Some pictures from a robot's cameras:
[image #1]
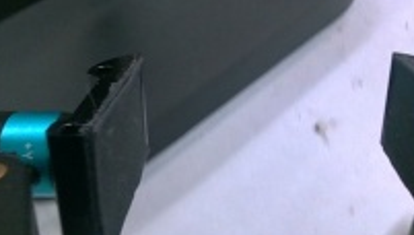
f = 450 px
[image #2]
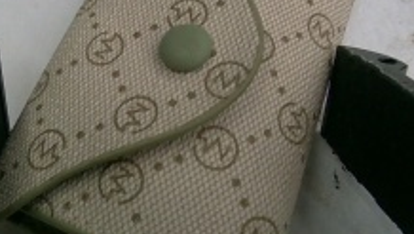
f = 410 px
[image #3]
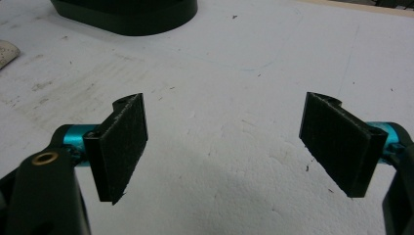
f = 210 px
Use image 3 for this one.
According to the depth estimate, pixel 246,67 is 23.2 centimeters from the camera.
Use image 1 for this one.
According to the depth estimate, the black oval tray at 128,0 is 27.7 centimeters from the camera.
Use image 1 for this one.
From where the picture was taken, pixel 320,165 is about 21.6 centimeters away.
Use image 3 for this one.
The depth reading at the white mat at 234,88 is 21.0 centimeters.
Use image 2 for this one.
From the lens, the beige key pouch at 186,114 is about 7.8 centimeters away.
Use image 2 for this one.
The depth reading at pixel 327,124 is 9.8 centimeters.
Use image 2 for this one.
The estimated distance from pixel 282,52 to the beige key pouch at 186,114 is 2.6 centimeters.
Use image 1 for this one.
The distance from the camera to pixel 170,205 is 20.4 centimeters.
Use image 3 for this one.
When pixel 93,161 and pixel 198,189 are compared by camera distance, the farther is pixel 198,189.
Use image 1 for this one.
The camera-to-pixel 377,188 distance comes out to 20.9 centimeters.
